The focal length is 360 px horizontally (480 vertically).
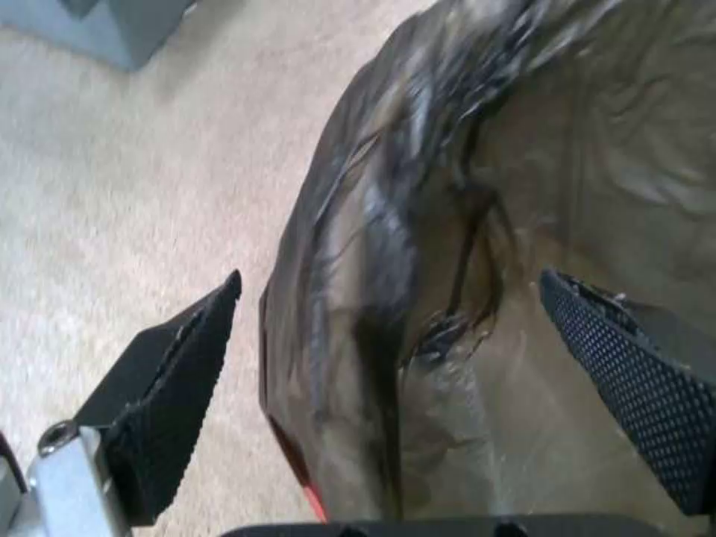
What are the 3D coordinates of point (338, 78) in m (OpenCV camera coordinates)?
(-0.023, -0.186, 0.463)

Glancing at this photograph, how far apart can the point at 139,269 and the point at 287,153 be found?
0.576 feet

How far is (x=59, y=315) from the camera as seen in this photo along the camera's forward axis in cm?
32.8

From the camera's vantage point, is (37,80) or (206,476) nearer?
(206,476)

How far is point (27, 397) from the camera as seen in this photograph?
0.300 metres

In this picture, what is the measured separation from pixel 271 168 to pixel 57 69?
29.7 cm

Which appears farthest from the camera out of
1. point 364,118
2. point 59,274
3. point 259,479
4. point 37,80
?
point 37,80

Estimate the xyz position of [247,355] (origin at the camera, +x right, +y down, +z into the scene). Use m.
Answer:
(-0.096, 0.054, 0.322)

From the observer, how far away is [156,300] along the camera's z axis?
33.7cm

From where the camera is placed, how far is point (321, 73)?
46.5 cm

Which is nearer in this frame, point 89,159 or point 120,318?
point 120,318

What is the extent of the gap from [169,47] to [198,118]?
110 millimetres

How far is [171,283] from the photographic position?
34.4 cm

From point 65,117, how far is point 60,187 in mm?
81

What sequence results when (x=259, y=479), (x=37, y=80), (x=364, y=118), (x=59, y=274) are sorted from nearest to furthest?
1. (x=364, y=118)
2. (x=259, y=479)
3. (x=59, y=274)
4. (x=37, y=80)

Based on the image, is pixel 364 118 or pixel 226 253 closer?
pixel 364 118

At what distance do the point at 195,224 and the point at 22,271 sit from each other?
15.9 cm

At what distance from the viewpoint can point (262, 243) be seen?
36.7 centimetres

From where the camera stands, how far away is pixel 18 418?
0.965ft

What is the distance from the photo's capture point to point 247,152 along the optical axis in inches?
16.11

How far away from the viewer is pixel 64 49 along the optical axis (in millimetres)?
463

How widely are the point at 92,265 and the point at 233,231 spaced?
0.134 metres

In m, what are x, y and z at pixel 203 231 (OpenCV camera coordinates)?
(-0.155, -0.032, 0.368)
